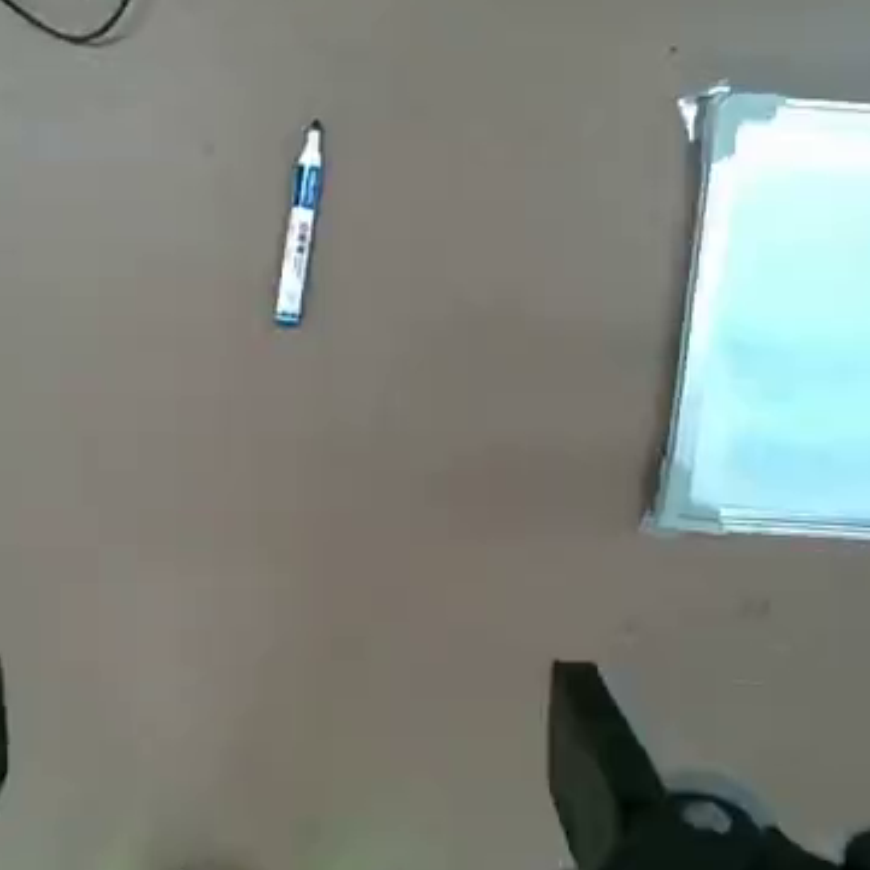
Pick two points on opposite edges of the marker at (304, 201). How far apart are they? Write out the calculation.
Actual span ≈ 13.7 cm
Endpoints: (287, 327), (315, 121)
Span in the image = √((315 − 287)² + (327 − 121)²) = 208 px
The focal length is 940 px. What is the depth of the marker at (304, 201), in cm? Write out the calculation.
Distance = focal length × actual span ÷ span in the image = 940 × 13.7 ÷ 208 = 61.9 cm
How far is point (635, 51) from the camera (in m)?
0.610
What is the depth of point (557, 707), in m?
0.131
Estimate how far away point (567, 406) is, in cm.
64.8
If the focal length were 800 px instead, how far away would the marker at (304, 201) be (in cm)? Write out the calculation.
Distance = focal length × actual span ÷ span in the image = 800 × 13.7 ÷ 208 = 52.7 cm
